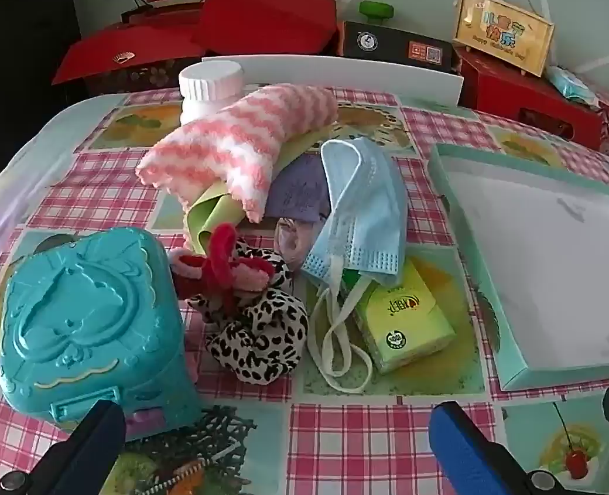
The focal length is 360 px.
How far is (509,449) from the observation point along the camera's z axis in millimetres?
159

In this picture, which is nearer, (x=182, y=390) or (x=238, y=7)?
(x=182, y=390)

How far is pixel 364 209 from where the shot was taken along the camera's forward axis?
19.0 centimetres

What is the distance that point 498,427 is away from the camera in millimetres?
170

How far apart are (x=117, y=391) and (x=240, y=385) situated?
9.4 cm

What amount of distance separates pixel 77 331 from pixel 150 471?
0.09 m

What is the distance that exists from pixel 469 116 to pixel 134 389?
0.51 meters

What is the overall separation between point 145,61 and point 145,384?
57.3cm

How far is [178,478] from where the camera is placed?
0.475 feet

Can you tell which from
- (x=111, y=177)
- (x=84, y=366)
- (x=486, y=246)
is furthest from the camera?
(x=111, y=177)

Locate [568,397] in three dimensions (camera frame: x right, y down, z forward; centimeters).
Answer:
(18.3, 9.1, 17.9)

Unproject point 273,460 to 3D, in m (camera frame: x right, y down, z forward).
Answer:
(-0.014, 0.106, 0.157)

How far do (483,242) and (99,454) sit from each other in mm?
287

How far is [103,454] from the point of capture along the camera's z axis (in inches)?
2.79

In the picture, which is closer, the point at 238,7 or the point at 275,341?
the point at 275,341

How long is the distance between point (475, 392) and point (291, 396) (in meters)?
0.11

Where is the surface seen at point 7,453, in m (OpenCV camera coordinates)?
(-0.179, 0.117, 0.133)

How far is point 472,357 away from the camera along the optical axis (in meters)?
0.20

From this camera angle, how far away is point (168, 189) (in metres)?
0.22

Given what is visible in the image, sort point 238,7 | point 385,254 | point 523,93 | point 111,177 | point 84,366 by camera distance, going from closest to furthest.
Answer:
point 84,366 → point 385,254 → point 111,177 → point 238,7 → point 523,93

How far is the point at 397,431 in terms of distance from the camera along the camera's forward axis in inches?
6.69

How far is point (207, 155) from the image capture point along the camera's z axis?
22.0 centimetres

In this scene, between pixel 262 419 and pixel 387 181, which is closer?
pixel 262 419
